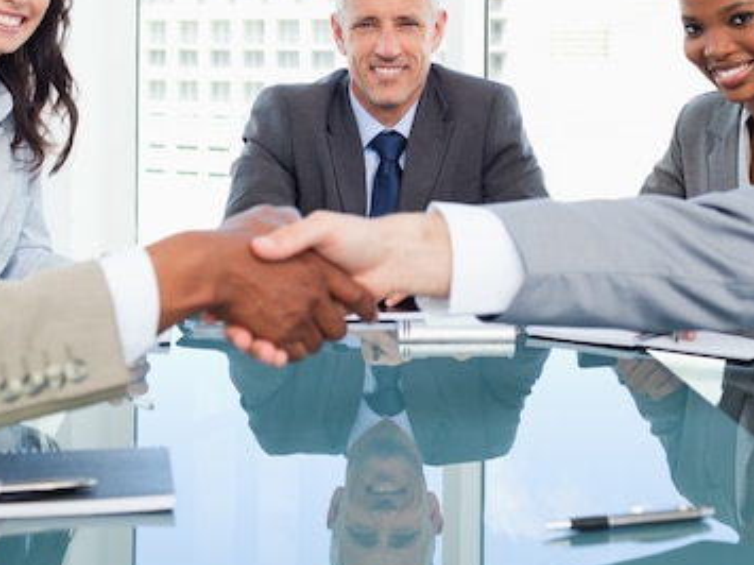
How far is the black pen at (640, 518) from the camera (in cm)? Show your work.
Edge pixels: (548, 527), (713, 512)
True size parallel to the image plane: about 16.0 cm
Size in pixels = sqrt((713 - 548)^2 + (527 - 512)^2) = 166 px
Focal length: about 1420 px
Depth = focal length * true size / size in pixels = 1420 * 16.0 / 166 = 136.9 cm
